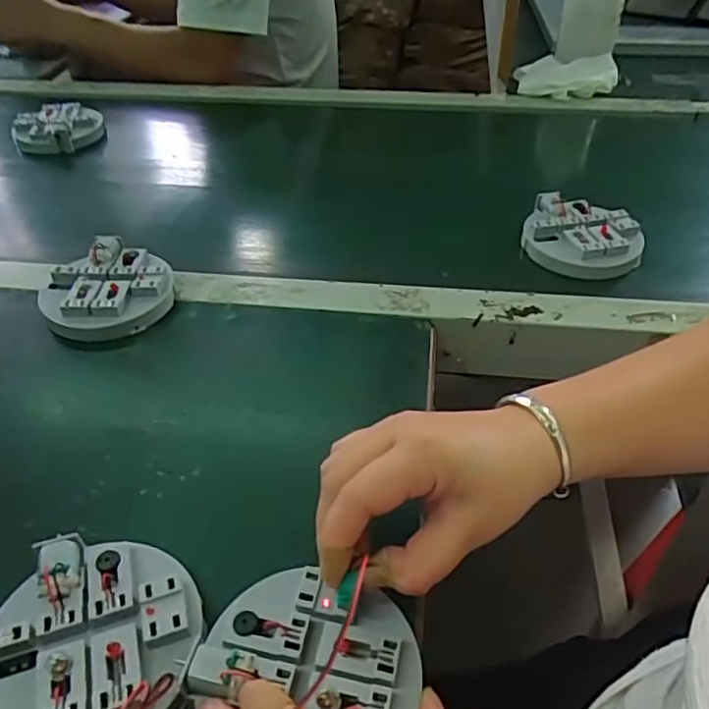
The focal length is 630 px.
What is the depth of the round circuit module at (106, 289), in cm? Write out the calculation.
Edges: (37, 294), (175, 294)
Actual size ~ 11.0 cm
Apparent size = 175 - 37 = 138 px
Distance from the camera = focal length * actual size / apparent size = 630 * 11.0 / 138 = 50.2 cm
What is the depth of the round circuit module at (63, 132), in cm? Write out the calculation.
Edges: (10, 132), (105, 126)
Actual size ~ 11.6 cm
Apparent size = sqrt((105 - 10)**2 + (132 - 126)**2) = 95 px
Distance from the camera = focal length * actual size / apparent size = 630 * 11.6 / 95 = 76.9 cm
